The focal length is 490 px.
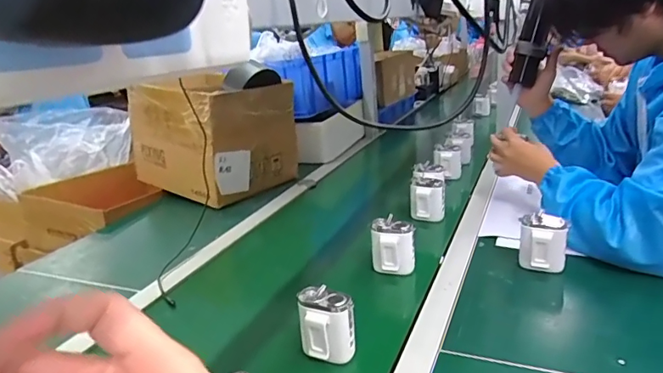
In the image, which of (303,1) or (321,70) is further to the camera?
(321,70)

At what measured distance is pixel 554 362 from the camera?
0.566 metres

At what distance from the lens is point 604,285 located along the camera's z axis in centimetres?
73.1

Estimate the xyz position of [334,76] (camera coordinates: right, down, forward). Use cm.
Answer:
(1.2, -35.5, 157.2)

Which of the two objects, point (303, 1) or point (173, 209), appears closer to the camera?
point (303, 1)

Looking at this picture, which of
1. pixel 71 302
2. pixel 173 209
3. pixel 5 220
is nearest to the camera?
pixel 71 302

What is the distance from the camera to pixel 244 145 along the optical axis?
1166mm

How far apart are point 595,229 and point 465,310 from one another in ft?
0.898

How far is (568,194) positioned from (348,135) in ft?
2.685

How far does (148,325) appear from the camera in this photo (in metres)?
0.220

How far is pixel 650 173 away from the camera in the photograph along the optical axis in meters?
0.699

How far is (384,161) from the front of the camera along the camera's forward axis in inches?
69.10

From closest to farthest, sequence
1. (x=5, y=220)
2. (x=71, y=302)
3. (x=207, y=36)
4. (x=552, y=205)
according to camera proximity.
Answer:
(x=207, y=36), (x=71, y=302), (x=552, y=205), (x=5, y=220)

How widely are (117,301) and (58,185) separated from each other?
1328mm

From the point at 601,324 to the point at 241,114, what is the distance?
828 millimetres

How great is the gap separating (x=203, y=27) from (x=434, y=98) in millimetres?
2325

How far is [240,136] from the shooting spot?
1150 mm

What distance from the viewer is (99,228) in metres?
1.126

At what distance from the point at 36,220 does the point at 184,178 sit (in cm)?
38.4

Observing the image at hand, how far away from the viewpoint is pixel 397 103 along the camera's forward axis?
1975 mm

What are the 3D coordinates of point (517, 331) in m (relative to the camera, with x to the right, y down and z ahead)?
(0.245, 0.191, 0.637)

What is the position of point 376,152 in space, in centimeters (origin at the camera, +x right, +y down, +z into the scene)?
(16.0, -12.1, 172.7)

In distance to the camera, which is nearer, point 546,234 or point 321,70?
point 546,234
